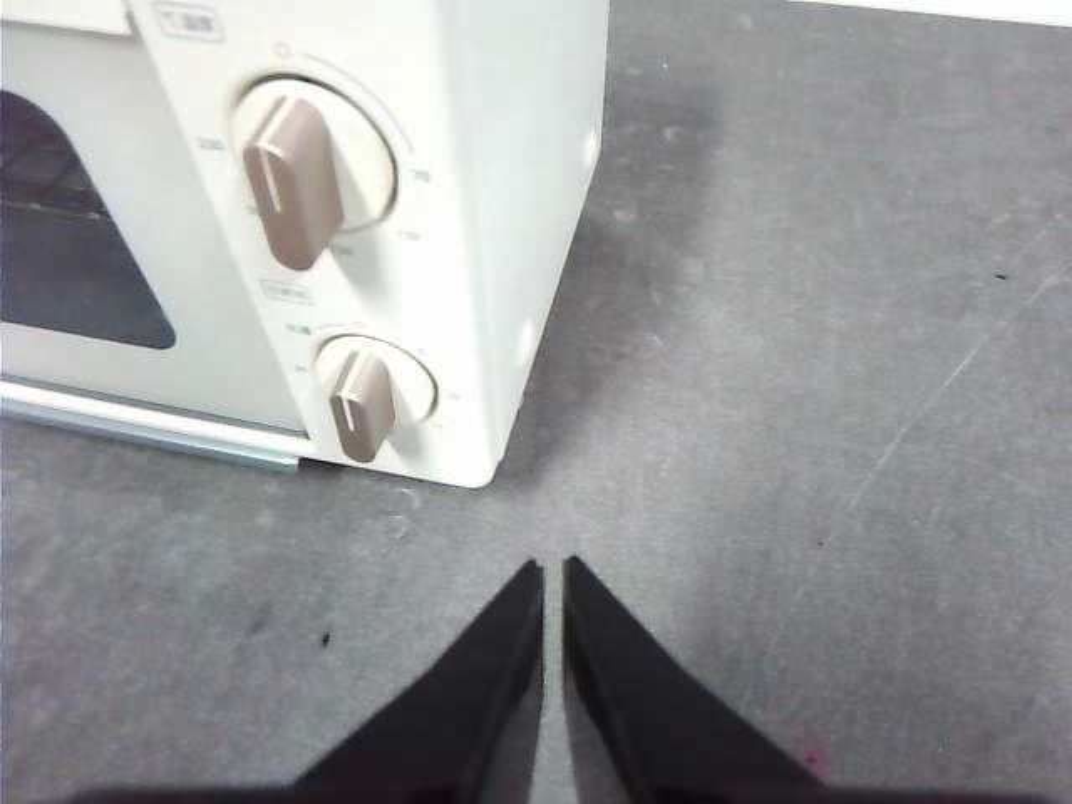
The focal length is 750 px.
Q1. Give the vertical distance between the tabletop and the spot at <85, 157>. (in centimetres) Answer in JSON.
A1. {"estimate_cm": 14.3}

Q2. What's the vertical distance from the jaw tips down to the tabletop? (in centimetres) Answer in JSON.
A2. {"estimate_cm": 13.3}

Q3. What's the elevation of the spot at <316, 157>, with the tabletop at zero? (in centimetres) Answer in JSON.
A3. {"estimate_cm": 16.0}

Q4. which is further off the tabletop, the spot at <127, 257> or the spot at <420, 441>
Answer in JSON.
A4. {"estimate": "spot at <127, 257>"}

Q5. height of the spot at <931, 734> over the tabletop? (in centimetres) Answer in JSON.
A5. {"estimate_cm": 0.0}

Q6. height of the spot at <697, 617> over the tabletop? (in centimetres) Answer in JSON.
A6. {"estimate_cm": 0.0}

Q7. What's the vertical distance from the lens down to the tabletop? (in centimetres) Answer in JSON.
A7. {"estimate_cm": 24.7}

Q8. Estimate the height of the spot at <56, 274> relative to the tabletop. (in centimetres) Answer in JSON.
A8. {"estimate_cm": 9.8}

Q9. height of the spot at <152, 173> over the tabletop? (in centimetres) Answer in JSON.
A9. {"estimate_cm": 14.1}

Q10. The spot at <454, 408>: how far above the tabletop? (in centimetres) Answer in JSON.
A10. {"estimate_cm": 7.2}

